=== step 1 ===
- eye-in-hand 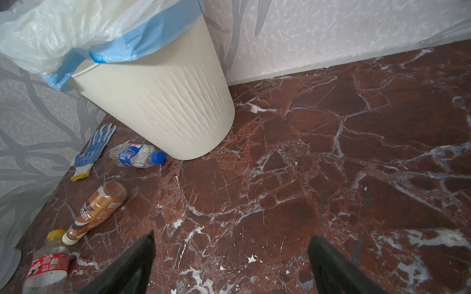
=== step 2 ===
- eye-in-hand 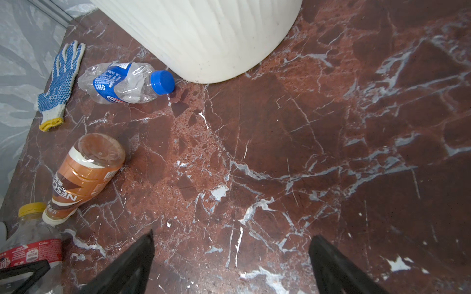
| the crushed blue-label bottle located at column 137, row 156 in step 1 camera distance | 43cm |
